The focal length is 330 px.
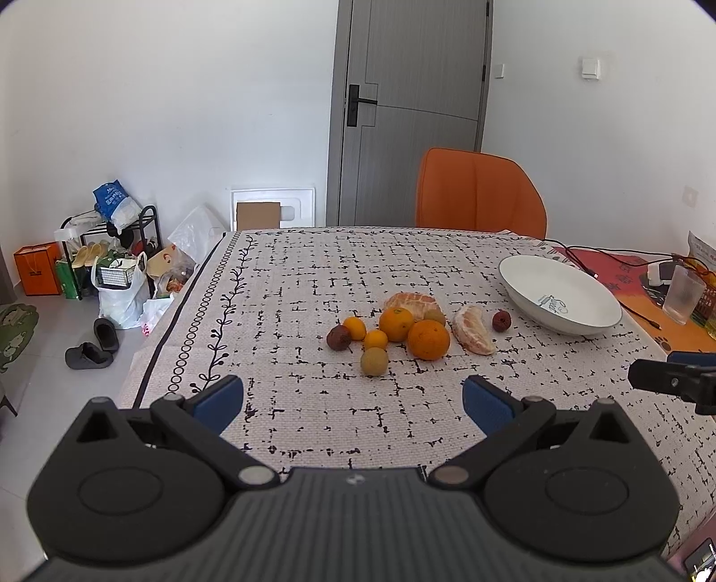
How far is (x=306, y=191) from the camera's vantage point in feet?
5.604

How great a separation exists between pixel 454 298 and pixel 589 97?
1.137 meters

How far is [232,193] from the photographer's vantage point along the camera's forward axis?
5.408 ft

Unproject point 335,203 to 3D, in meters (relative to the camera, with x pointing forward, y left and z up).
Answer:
(1.772, 0.108, 0.526)

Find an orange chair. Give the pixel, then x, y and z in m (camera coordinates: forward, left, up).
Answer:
(481,195), at (0.932, -0.381, 0.318)

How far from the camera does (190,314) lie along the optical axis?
1.170 ft

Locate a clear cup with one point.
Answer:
(682, 297)

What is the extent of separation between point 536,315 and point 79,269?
215.4 cm

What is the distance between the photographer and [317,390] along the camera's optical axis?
280mm

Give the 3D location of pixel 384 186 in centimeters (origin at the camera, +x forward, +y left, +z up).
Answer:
(176.1, -15.8, 62.6)

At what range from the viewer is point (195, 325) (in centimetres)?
33.8

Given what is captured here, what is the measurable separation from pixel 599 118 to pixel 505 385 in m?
1.169

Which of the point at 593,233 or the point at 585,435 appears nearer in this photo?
the point at 585,435

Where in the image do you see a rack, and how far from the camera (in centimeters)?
[151, 211], 157.1 centimeters

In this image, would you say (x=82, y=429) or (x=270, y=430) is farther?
(x=270, y=430)

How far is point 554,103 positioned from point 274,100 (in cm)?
132.9

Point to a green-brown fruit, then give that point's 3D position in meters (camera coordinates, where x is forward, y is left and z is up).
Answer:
[373, 361], at (0.296, -0.016, -0.055)

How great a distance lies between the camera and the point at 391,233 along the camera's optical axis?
0.625 meters

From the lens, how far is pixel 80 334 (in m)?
1.304

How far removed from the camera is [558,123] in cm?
105.5

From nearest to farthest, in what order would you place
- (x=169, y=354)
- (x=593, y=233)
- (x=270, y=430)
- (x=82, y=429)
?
(x=82, y=429) < (x=270, y=430) < (x=169, y=354) < (x=593, y=233)

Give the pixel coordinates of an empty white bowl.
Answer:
[599, 301]
